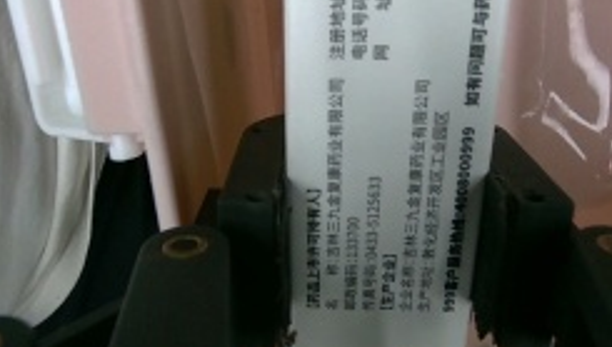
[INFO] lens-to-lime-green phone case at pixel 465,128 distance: no lime-green phone case in this image
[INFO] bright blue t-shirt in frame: 0
